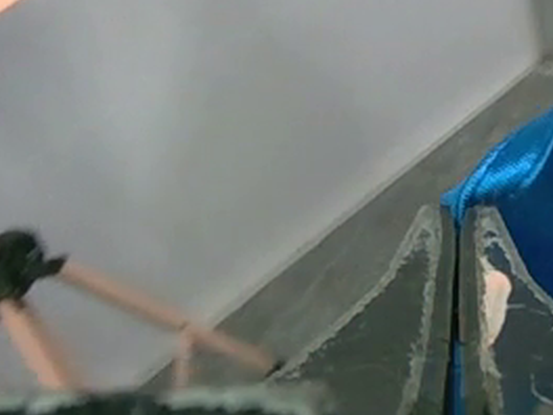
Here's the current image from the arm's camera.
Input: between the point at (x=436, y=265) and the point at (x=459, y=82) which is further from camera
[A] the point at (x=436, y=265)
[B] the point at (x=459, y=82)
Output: B
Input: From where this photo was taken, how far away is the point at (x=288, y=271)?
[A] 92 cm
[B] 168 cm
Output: A
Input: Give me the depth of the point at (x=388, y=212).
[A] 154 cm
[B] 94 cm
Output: B
